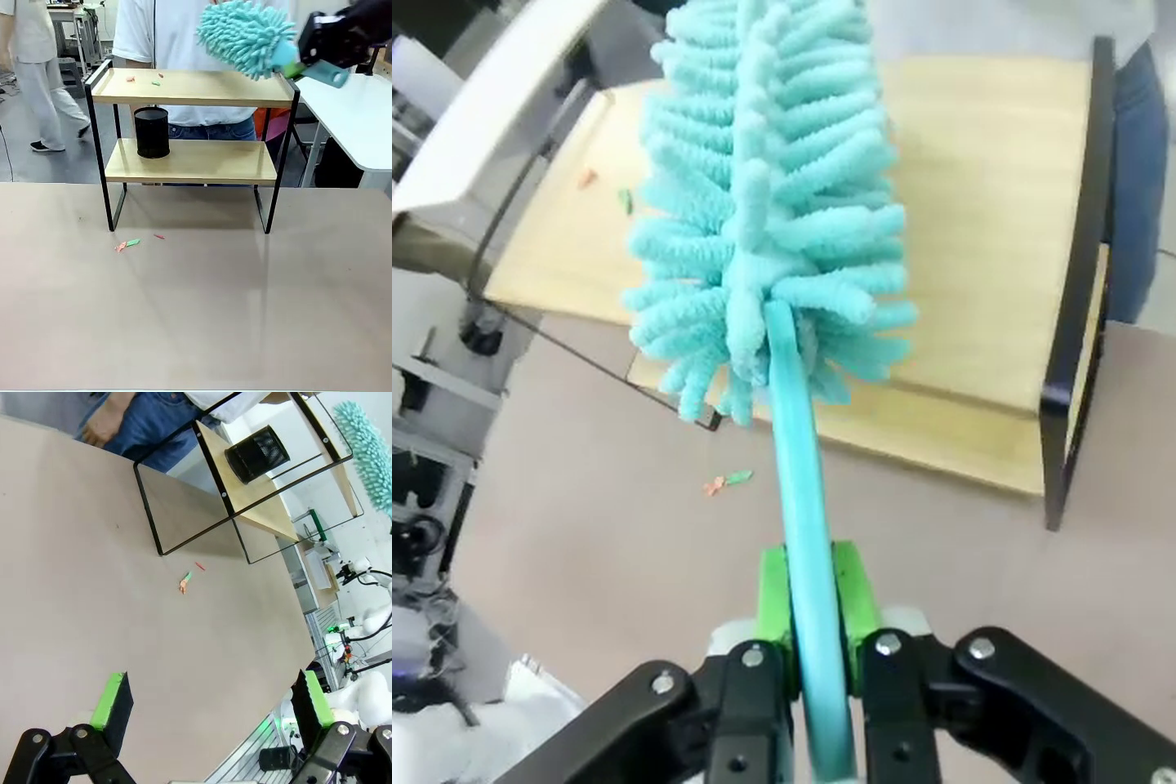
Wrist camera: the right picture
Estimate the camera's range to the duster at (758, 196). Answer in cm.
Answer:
around 14.1 centimetres
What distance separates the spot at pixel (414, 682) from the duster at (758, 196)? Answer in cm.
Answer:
around 213.0 centimetres
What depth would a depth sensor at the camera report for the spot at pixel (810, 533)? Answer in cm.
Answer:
around 12.3 centimetres
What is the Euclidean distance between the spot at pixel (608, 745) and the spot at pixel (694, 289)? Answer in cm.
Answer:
around 11.3 centimetres
